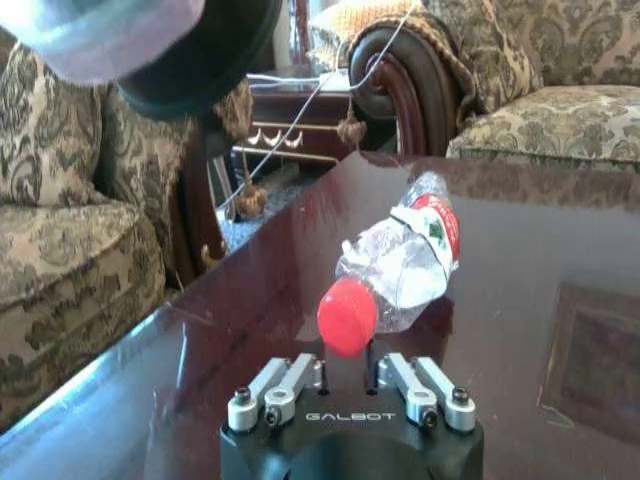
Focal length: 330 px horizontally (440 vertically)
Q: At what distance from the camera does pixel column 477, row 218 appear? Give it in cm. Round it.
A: 36
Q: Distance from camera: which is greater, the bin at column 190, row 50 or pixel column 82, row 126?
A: pixel column 82, row 126
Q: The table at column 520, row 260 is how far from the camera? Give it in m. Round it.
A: 0.29
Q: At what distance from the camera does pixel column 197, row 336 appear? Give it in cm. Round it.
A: 25
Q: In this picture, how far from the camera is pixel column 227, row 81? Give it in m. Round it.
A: 0.29
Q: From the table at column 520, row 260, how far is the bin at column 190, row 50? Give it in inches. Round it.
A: 12
